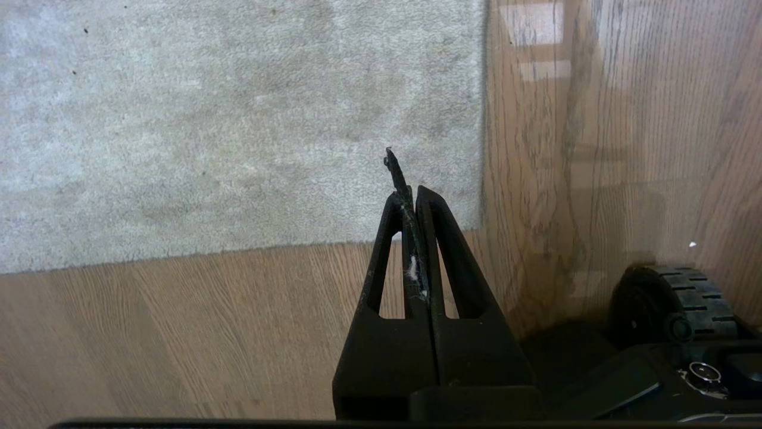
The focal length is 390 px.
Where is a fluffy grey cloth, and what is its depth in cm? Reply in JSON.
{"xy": [205, 115], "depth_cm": 44.5}
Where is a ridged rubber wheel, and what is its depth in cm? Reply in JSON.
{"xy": [668, 308], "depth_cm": 43.3}
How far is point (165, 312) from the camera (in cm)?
57.3
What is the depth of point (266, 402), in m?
0.639
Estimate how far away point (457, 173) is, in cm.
45.9
